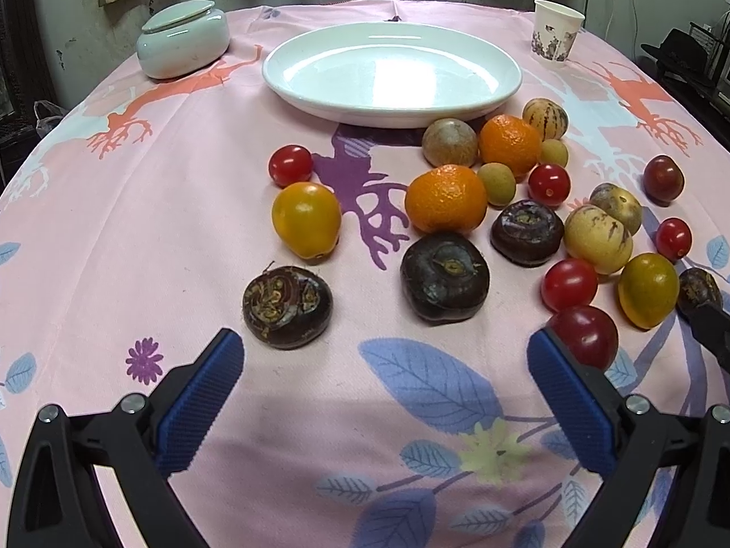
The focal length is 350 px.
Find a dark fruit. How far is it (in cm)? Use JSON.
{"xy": [442, 271], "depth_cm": 16.3}
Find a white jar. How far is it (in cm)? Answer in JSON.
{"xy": [183, 37], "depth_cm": 33.8}
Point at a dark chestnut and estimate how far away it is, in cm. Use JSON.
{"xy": [527, 232], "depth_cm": 18.3}
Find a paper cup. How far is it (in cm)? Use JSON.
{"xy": [556, 24], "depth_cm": 35.4}
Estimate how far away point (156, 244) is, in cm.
19.2
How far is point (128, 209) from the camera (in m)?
0.211
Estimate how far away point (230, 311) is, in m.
0.168
